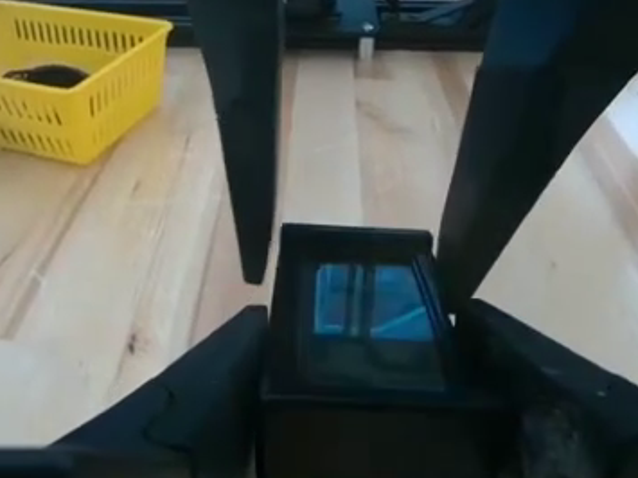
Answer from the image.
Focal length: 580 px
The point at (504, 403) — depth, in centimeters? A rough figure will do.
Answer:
~8 cm.
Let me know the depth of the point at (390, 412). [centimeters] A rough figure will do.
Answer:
~8 cm.
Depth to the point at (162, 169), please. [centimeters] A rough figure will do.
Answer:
~35 cm.
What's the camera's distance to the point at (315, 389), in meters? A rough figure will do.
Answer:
~0.09 m.
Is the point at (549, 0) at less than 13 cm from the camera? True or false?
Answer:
True.
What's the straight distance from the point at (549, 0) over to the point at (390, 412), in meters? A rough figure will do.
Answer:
~0.08 m.
